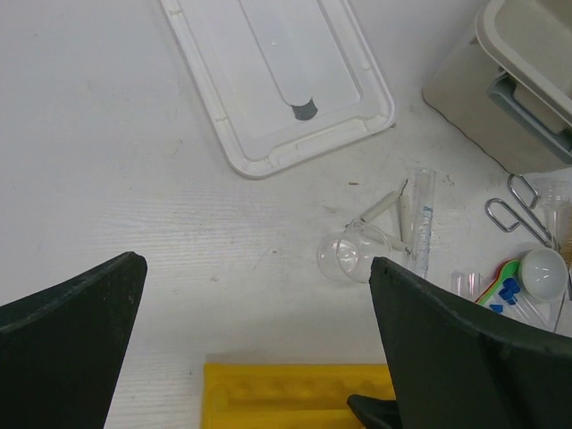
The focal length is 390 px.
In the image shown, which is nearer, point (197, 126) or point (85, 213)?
point (85, 213)

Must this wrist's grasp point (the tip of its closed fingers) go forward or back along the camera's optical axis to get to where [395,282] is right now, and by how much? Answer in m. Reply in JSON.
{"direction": "back", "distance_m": 0.028}

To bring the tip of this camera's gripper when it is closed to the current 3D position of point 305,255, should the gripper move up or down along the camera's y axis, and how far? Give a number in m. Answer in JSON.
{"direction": "down", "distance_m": 0.027}

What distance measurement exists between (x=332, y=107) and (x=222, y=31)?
6.15 inches

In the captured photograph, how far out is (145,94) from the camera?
1.380ft

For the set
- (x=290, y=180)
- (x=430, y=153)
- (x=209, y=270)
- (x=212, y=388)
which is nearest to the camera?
(x=212, y=388)

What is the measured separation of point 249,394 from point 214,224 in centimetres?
17.6

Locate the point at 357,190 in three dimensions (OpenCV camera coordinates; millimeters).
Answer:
(83, -28, 460)

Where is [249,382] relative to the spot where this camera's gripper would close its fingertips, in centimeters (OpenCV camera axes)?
(-2.4, 14.8, 23.0)

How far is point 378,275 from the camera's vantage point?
0.455 ft

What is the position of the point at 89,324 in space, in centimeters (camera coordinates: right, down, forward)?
(-5.4, 3.0, 10.3)

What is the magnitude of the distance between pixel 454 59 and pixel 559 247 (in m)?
0.28

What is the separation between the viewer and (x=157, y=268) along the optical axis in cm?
39.6

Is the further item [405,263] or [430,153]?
[430,153]

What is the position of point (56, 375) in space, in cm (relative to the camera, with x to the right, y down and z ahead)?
(-5.4, 3.8, 8.7)

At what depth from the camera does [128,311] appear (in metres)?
0.13

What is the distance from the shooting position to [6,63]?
39.3 centimetres

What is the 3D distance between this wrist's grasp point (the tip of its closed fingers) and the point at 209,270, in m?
0.27

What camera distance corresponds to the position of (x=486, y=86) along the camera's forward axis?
1.309 feet

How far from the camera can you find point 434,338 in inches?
3.62

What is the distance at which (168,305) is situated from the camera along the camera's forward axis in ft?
1.29

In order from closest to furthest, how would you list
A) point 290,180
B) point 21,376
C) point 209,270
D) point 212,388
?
point 21,376
point 212,388
point 209,270
point 290,180

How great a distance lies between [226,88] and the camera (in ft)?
1.44

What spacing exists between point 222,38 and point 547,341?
0.46m

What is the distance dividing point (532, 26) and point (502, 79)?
259mm

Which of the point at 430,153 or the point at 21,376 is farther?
the point at 430,153

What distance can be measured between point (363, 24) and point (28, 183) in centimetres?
43.3
